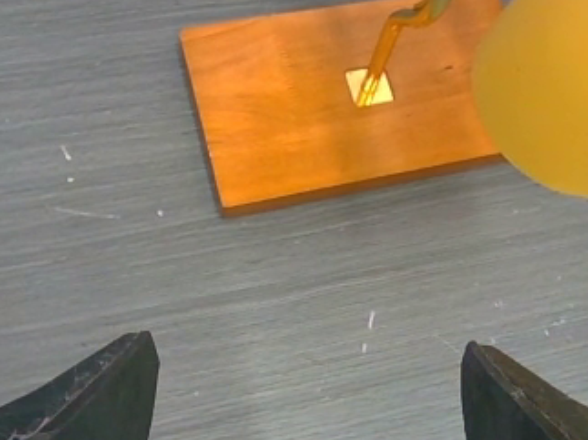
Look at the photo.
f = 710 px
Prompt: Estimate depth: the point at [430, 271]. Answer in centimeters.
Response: 42.6 cm

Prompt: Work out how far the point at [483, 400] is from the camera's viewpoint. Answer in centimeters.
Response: 12.6 cm

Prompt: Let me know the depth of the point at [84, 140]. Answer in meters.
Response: 0.434 m

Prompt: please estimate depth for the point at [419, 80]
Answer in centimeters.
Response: 44.9 cm

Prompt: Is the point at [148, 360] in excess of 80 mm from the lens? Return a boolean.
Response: true

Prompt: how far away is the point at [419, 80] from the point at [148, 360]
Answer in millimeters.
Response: 342 mm

